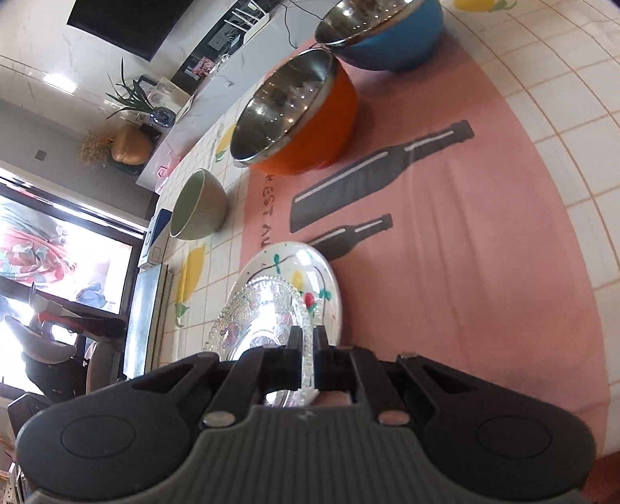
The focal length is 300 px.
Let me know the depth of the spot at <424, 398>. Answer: 6.2cm
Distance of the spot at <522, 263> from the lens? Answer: 12.8cm
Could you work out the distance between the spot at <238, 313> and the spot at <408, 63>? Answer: 24.3cm
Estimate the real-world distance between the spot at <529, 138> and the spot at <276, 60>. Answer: 150.8cm
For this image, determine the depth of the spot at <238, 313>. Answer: 18.5cm
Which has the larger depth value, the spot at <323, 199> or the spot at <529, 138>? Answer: the spot at <323, 199>
